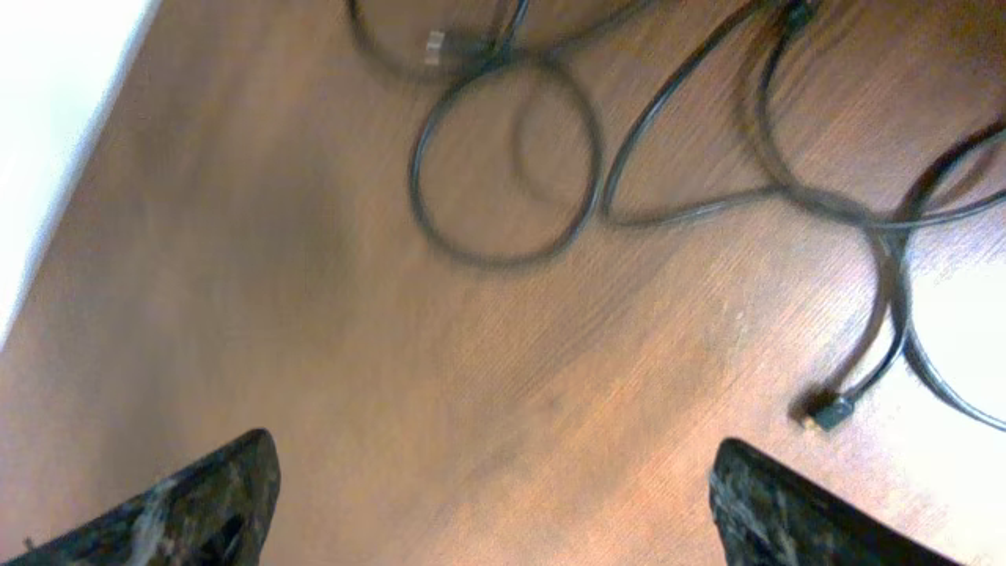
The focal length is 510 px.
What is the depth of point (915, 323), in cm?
28.4
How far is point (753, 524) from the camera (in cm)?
8.2
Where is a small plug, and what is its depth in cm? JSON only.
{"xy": [829, 414], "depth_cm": 29.7}
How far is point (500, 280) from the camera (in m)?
0.34
